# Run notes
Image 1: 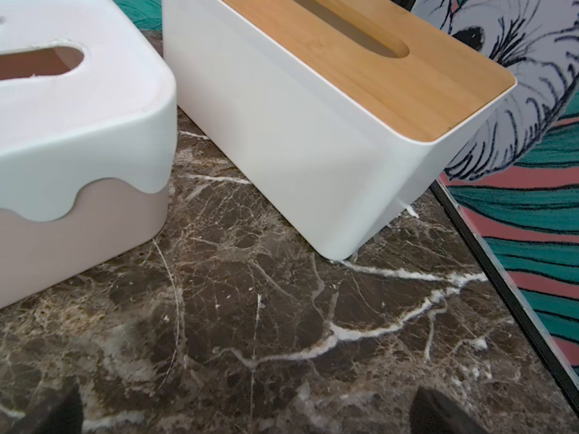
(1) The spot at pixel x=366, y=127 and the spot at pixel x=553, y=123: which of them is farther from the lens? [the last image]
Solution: spot at pixel x=553, y=123
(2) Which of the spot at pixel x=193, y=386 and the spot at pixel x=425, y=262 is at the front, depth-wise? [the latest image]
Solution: spot at pixel x=193, y=386
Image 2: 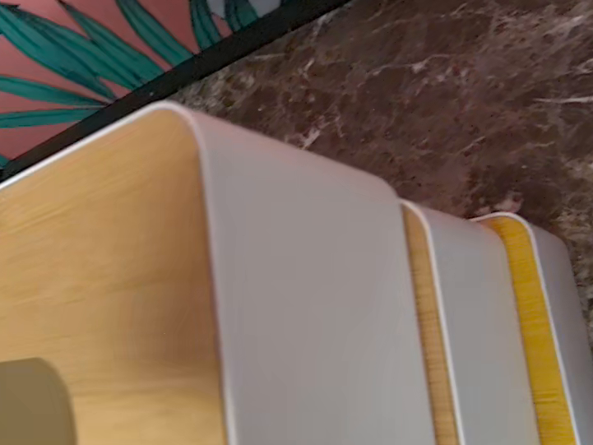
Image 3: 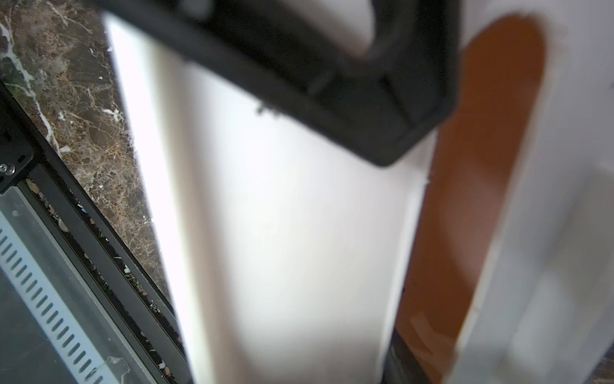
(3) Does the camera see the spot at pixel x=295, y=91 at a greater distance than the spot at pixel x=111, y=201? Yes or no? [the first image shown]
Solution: yes
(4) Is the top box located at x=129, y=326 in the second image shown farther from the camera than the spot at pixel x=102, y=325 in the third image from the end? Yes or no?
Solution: no
